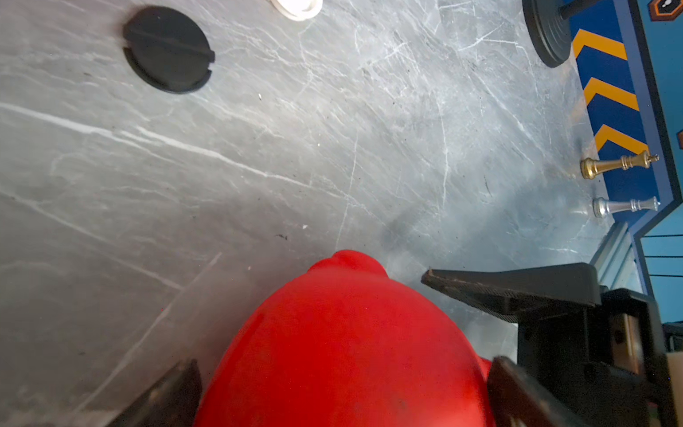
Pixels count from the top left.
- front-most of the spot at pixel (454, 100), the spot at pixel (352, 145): the spot at pixel (352, 145)
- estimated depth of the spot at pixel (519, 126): 33.6 centimeters
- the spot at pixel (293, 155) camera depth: 16.8 centimeters
